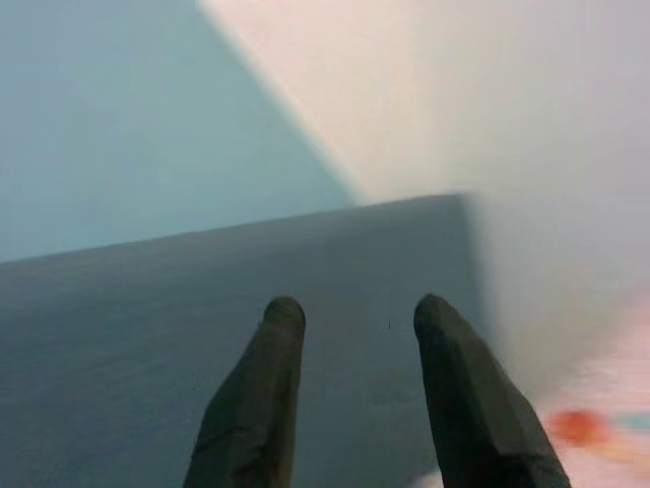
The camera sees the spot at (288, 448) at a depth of 7 cm.
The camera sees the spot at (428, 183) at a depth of 87 cm.
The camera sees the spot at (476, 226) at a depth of 89 cm.
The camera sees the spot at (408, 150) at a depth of 84 cm.
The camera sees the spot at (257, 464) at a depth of 6 cm.
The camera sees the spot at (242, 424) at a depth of 7 cm.
